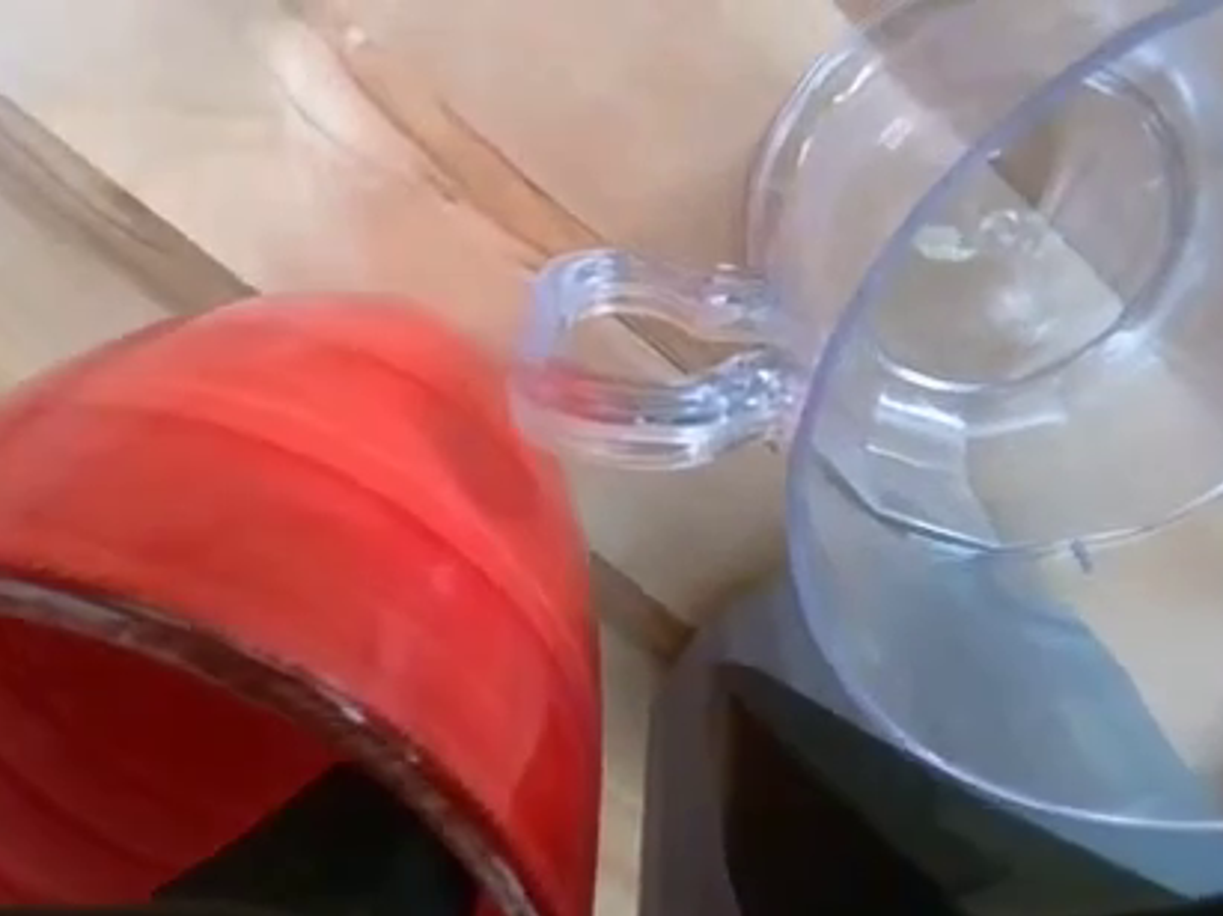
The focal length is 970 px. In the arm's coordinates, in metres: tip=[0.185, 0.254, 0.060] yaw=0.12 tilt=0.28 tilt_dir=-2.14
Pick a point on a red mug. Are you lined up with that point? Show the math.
Red mug: pixel (144, 623)
Where the gripper would land: (650, 449)
Error right in the image ~ -0.030 m
Error up in the image ~ 0.034 m, after correcting for the viewing angle (in raw pixels, the point is below the landing spot)
Image right, in the arm's axes = (cos(yaw), sin(yaw)) = (cos(0.12), sin(0.12)) = (0.993, 0.120)
Image up, in the arm's axes = (-sin(yaw), cos(yaw)) = (-0.120, 0.993)
Move = error right * image right + error up * image up = -0.030 * (0.993, 0.120) + 0.034 * (-0.120, 0.993) = (-0.034, 0.030) m
Target = tip + move = (0.185, 0.254) + (-0.034, 0.030) = (0.151, 0.284) m
Distance to move = sqrt((-0.034)**2 + 0.030**2) = 0.045 m
Lined up (within 0.02 m)? 0.045 >= 0.02, so no
